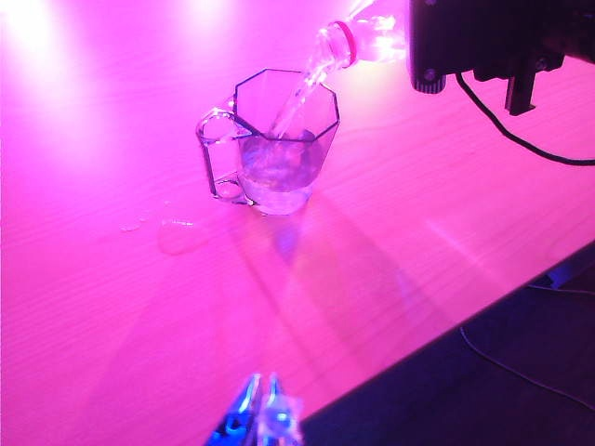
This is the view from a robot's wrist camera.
Question: How wide does the hand have to open to take the mug in millimetres?
Answer: I'd estimate 94 mm.

Question: Work out how far the mug is from the camera's viewpoint. (in millimetres)
Answer: Close to 321 mm.

